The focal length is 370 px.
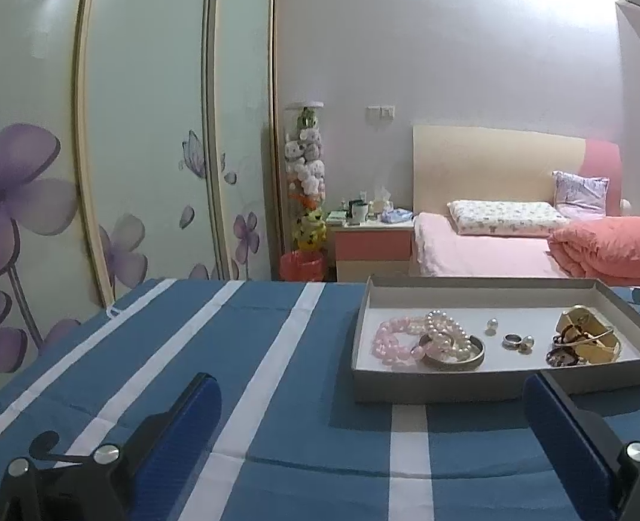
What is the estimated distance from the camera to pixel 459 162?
210.3 cm

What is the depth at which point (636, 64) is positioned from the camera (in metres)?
1.623

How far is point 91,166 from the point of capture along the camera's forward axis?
85.9 cm

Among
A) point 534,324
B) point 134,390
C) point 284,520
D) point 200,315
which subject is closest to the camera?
point 284,520

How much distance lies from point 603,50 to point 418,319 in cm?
271.0

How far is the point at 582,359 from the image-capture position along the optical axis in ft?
0.954

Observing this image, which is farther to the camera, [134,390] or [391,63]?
[391,63]

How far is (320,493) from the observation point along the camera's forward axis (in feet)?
0.670

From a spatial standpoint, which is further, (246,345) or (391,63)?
(391,63)

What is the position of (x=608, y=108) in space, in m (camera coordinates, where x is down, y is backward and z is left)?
(-1.098, -1.795, -1.938)

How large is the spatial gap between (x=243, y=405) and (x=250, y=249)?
175.8cm

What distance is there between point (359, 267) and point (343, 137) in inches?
33.22

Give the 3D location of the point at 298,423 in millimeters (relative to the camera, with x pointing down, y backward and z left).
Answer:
(128, -272, 20)

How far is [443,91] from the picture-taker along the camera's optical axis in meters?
2.051

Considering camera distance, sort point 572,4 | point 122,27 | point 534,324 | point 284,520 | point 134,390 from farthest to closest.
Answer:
point 572,4
point 122,27
point 534,324
point 134,390
point 284,520

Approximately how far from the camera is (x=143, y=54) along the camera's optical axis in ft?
3.296

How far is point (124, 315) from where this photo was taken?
478mm

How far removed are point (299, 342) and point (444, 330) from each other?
154 millimetres

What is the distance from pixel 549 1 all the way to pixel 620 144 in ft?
3.742

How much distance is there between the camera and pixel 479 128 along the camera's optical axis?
2033mm

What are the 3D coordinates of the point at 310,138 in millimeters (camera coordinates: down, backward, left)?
(-723, -2112, 69)

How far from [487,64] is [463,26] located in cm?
30.4

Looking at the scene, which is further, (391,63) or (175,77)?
(391,63)
